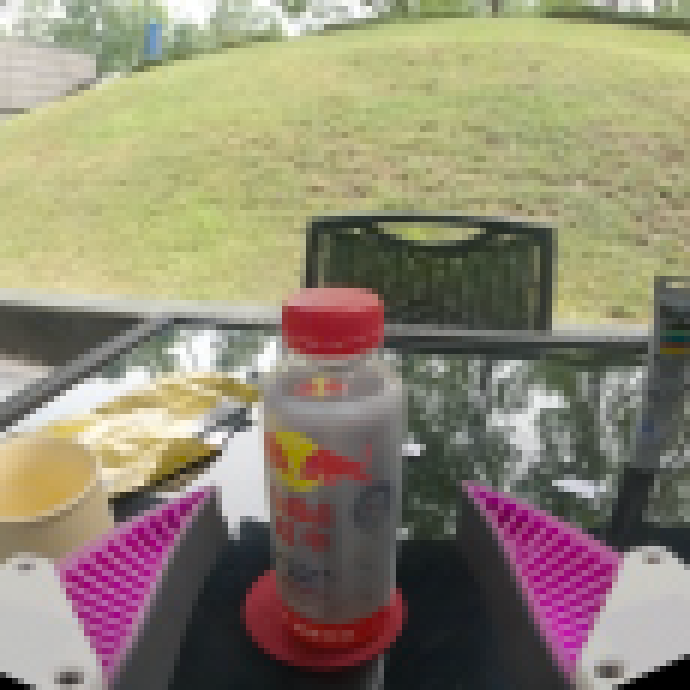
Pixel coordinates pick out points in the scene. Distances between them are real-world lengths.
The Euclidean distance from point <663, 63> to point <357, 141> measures 9 ft.
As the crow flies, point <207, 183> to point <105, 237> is 3 ft.
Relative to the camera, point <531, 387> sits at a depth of 2 ft.
